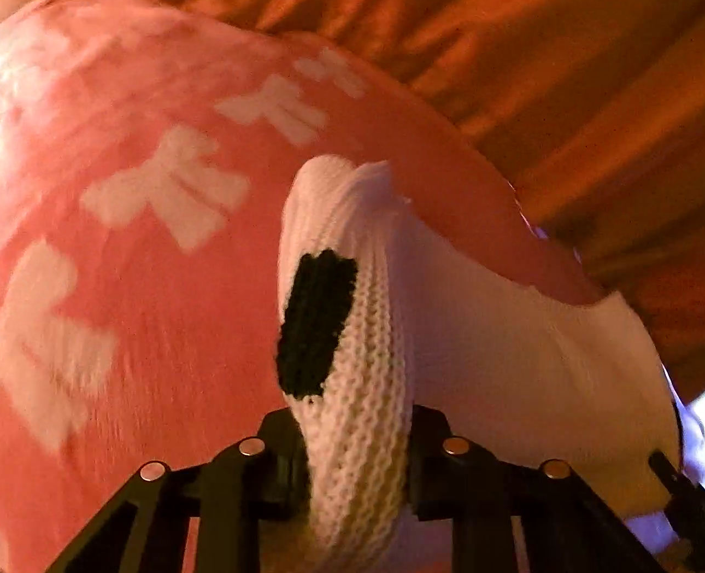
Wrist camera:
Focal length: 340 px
Which sits closer to the camera, the spot at (472, 60) or the soft pink blanket at (147, 323), in this frame?

the soft pink blanket at (147, 323)

Range to the spot at (154, 224) (cm)?

roughly 18.1 cm

Is it more than 20 cm from the camera to the spot at (521, 80)? (Y/N)

Y

the depth at the spot at (350, 569) (cm)?

roughly 6.7 cm

The soft pink blanket at (147, 323) to the spot at (472, 60), how far (cm)?

roughly 45.3 cm

